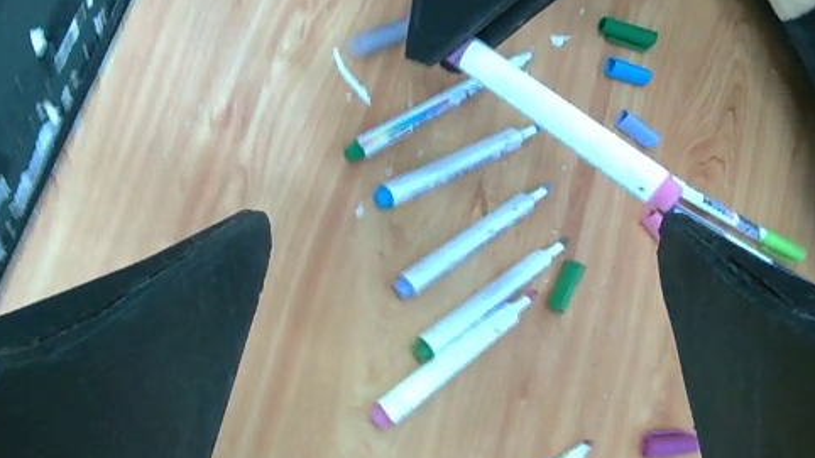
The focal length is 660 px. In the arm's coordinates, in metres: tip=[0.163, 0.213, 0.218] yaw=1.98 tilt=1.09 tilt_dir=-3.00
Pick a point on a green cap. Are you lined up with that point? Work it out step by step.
Green cap: pixel (570, 274)
Where the gripper would land, going straight down: (289, 239)
Offset right in the image ≈ 0.161 m
Offset up in the image ≈ -0.019 m
Image right, in the arm's axes = (cos(yaw), sin(yaw)) = (cos(1.98), sin(1.98)) = (-0.398, 0.917)
Image up, in the arm's axes = (-sin(yaw), cos(yaw)) = (-0.917, -0.398)
Move = offset right × image right + offset up × image up = 0.161 × (-0.398, 0.917) + (-0.019) × (-0.917, -0.398) = (-0.047, 0.155) m
New position = tip + move = (0.163, 0.213) + (-0.047, 0.155) = (0.116, 0.368) m
Distance to move = √((-0.047)² + 0.155²) = 0.162 m
Lined up (within 0.02 m)? 0.162 ≥ 0.02, so no
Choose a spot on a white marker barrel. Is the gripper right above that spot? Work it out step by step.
White marker barrel: pixel (432, 376)
Where the gripper would land, going straight down: (289, 239)
Offset right in the image ≈ 0.073 m
Offset up in the image ≈ -0.070 m
Image right, in the arm's axes = (cos(yaw), sin(yaw)) = (cos(1.98), sin(1.98)) = (-0.398, 0.917)
Image up, in the arm's axes = (-sin(yaw), cos(yaw)) = (-0.917, -0.398)
Move = offset right × image right + offset up × image up = 0.073 × (-0.398, 0.917) + (-0.070) × (-0.917, -0.398) = (0.035, 0.095) m
New position = tip + move = (0.163, 0.213) + (0.035, 0.095) = (0.198, 0.308) m
Distance to move = √(0.035² + 0.095²) = 0.101 m
Lined up (within 0.02 m)? 0.101 ≥ 0.02, so no
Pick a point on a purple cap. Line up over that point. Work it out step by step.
Purple cap: pixel (660, 443)
Where the gripper would land, going straight down: (289, 239)
Offset right in the image ≈ 0.223 m
Offset up in the image ≈ -0.123 m
Image right, in the arm's axes = (cos(yaw), sin(yaw)) = (cos(1.98), sin(1.98)) = (-0.398, 0.917)
Image up, in the arm's axes = (-sin(yaw), cos(yaw)) = (-0.917, -0.398)
Move = offset right × image right + offset up × image up = 0.223 × (-0.398, 0.917) + (-0.123) × (-0.917, -0.398) = (0.024, 0.253) m
New position = tip + move = (0.163, 0.213) + (0.024, 0.253) = (0.187, 0.466) m
Distance to move = √(0.024² + 0.253²) = 0.254 m
Already lined up (within 0.02 m)? 0.254 ≥ 0.02, so no
